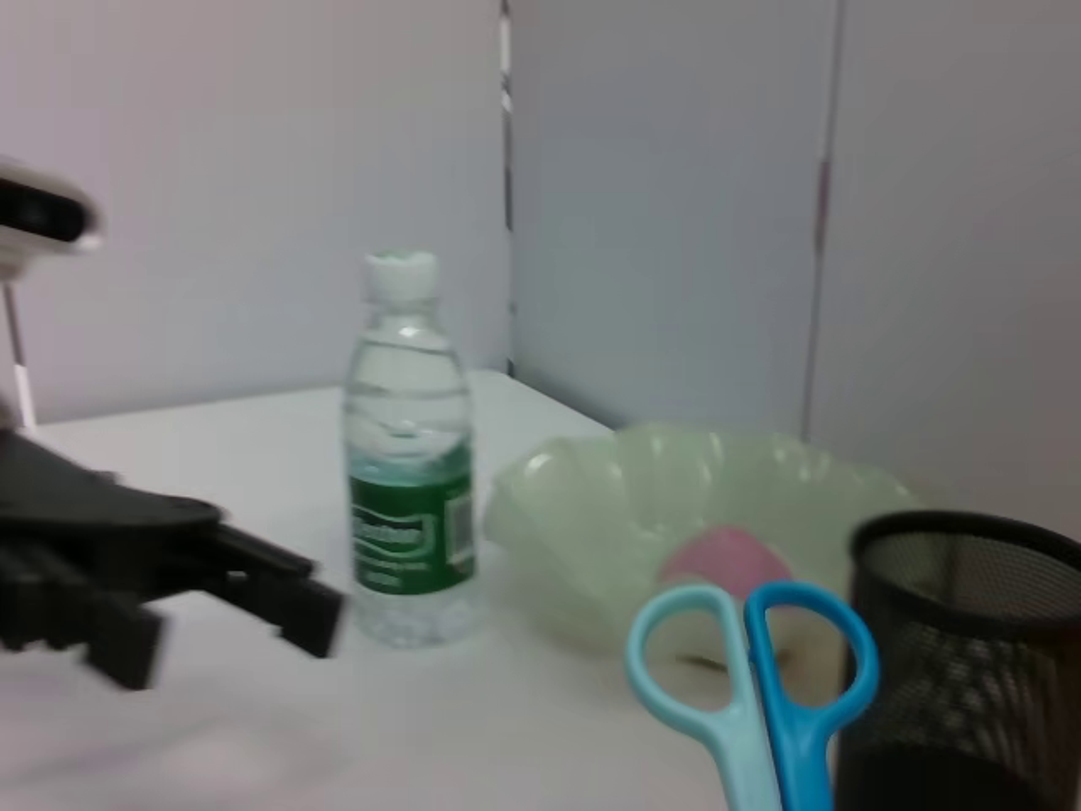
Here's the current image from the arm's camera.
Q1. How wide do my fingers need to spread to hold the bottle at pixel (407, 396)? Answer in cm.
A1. Roughly 5.6 centimetres.

